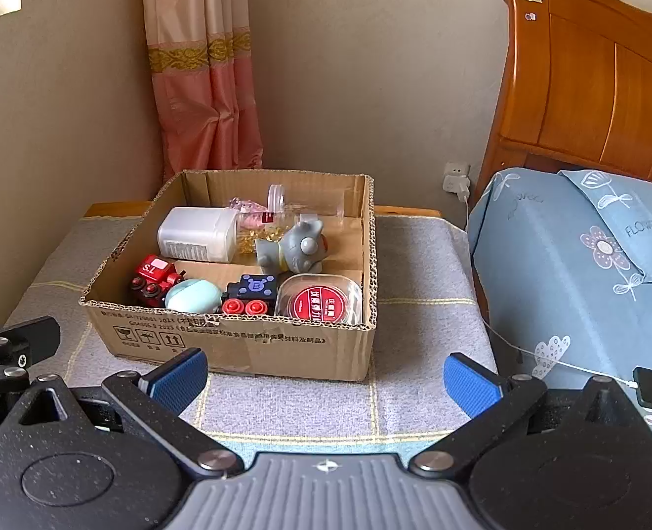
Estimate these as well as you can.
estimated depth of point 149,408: 71 mm
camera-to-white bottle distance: 375 mm
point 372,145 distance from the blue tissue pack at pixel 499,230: Not in frame
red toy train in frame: Yes
